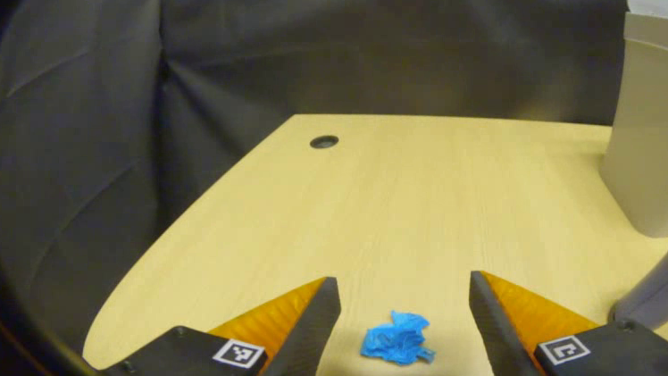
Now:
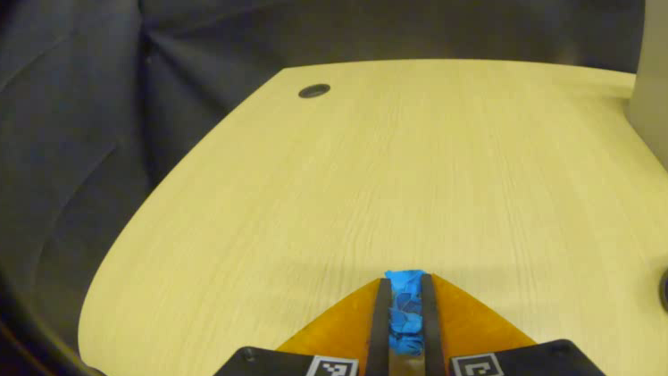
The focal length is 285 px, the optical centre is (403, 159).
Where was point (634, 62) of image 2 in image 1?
[611, 117]
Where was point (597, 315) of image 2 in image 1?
hidden
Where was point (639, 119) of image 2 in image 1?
[610, 172]
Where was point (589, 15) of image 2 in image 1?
[576, 74]
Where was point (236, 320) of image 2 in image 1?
hidden
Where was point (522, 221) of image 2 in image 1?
[494, 264]
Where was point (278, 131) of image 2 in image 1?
[292, 177]
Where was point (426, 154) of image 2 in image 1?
[419, 206]
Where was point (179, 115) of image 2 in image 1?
[193, 147]
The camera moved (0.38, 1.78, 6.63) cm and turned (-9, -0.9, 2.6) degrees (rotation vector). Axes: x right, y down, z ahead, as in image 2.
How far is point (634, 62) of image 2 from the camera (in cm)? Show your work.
Same point in image 1: (611, 117)
Lens distortion: too large to triangulate
Depth by eye ≈ 47.8 cm
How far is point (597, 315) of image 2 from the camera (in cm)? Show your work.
Same point in image 1: hidden, so can't triangulate
Depth by eye ≈ 14.5 cm
